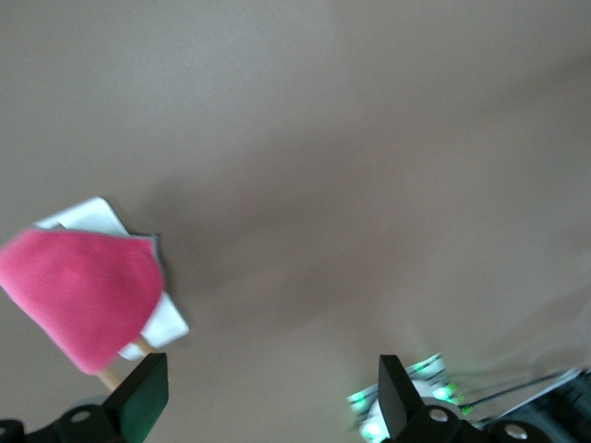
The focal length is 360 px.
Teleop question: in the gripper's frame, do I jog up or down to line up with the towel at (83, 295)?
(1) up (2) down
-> 2
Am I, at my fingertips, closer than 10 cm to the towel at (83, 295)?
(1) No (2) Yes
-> 1
